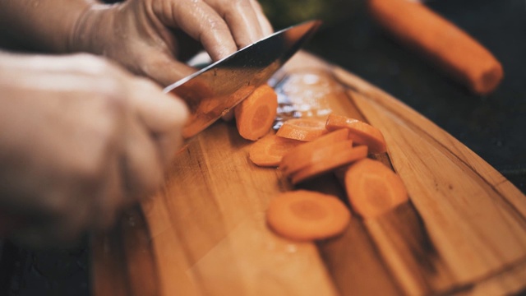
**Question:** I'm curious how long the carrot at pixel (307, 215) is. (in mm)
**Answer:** 40 mm

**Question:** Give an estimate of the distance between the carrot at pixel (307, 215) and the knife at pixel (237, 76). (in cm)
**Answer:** 9.3 cm

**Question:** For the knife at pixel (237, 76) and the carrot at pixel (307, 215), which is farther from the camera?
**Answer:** The knife

